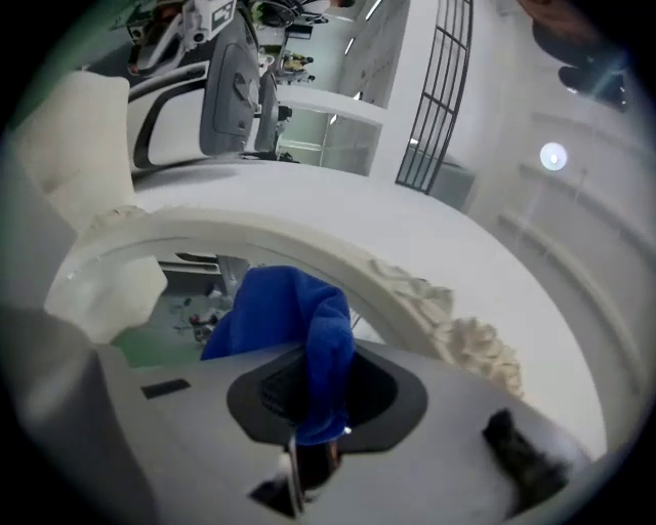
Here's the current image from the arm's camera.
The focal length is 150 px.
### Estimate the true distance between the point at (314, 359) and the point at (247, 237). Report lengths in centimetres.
~20.3 centimetres

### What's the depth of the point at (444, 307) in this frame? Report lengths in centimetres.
~13.7 centimetres

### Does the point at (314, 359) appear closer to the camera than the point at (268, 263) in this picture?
Yes

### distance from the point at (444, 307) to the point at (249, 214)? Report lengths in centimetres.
~29.5 centimetres

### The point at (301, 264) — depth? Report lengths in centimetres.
~22.1 centimetres

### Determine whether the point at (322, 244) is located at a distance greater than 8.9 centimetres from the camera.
Yes

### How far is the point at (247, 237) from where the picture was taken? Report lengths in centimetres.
~21.7 centimetres

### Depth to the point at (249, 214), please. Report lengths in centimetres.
~23.1 centimetres

